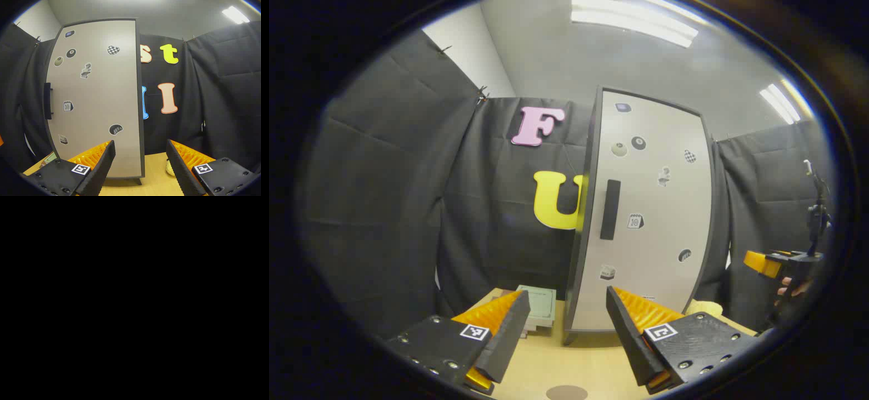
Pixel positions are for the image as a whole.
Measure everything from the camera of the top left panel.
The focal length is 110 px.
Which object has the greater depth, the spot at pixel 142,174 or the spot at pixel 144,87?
the spot at pixel 144,87
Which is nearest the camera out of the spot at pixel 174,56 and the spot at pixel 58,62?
the spot at pixel 58,62
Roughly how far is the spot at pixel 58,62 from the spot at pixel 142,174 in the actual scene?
639 millimeters
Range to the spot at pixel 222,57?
556 millimeters
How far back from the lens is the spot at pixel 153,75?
1080 millimeters
